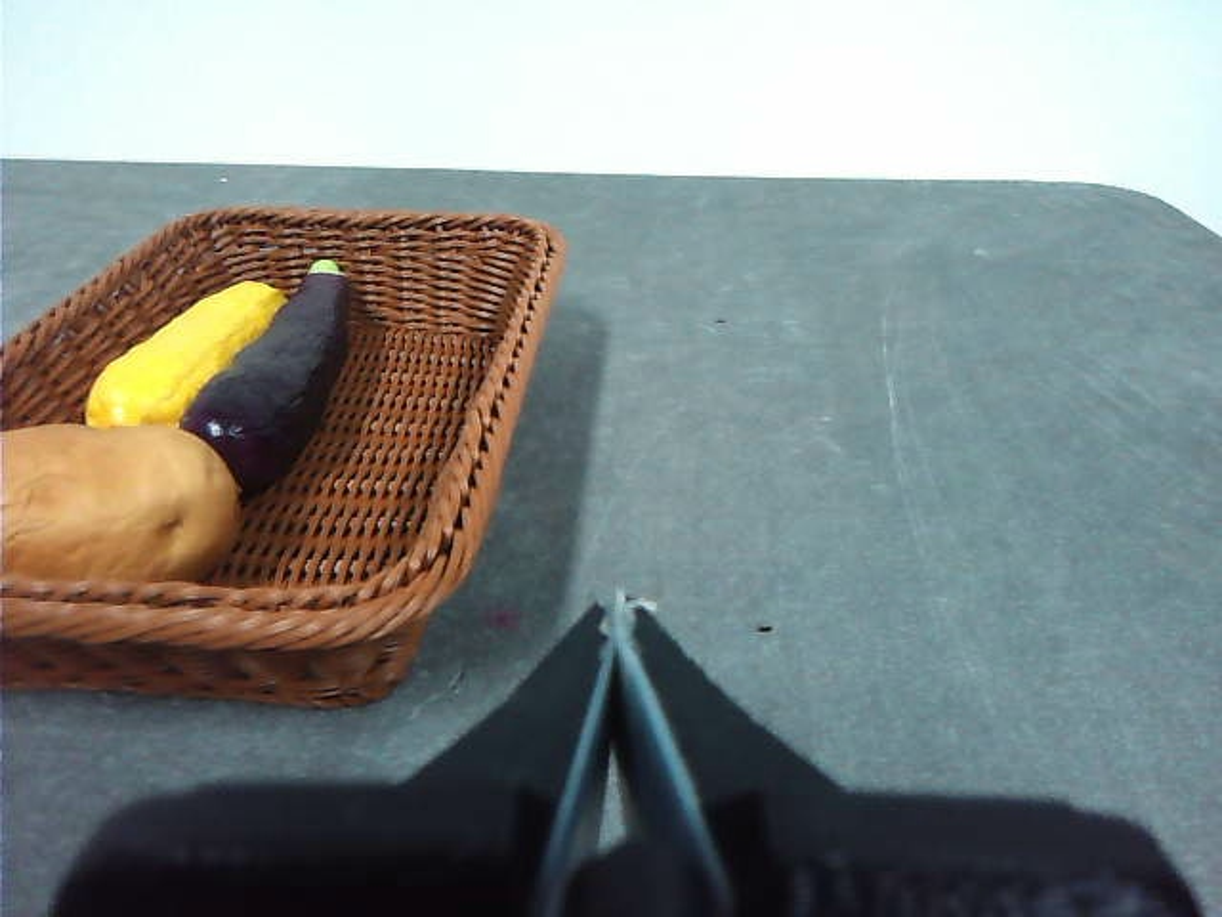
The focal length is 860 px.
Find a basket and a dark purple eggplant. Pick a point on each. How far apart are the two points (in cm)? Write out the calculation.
Basket: pixel (312, 616), depth: about 20.8 cm
Dark purple eggplant: pixel (260, 409), depth: about 30.9 cm
Gap in the image plane: about 7.8 cm
Depth gap = 30.9 - 20.8 = 10.1 cm
Distance = sqrt(gap in the image plane^2 + depth gap^2) = sqrt(7.8^2 + 10.1^2) = 12.8 cm
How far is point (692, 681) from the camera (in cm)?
10.0
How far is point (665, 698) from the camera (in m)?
0.095
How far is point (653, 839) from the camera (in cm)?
9.2
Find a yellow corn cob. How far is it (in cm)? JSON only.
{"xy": [146, 386], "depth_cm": 31.4}
